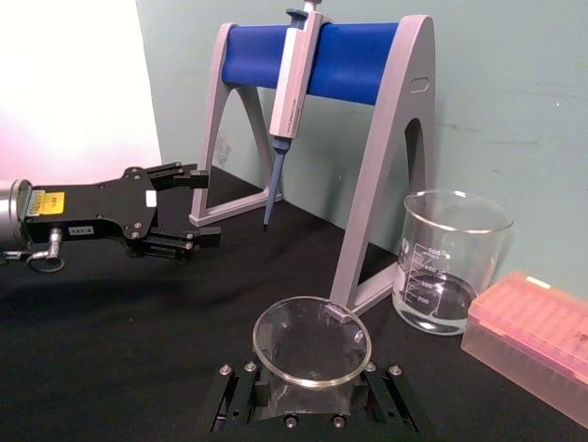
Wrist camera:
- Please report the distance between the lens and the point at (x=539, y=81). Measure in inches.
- Looks like 12.4 in.
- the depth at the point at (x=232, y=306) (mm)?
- Its depth is about 386 mm.
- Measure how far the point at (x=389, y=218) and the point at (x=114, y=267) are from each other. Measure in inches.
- Just about 13.9 in.
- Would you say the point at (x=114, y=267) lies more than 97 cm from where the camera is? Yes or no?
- no
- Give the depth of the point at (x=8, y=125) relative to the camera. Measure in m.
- 0.825 m or so.
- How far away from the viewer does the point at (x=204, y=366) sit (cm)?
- Around 31.4 cm.
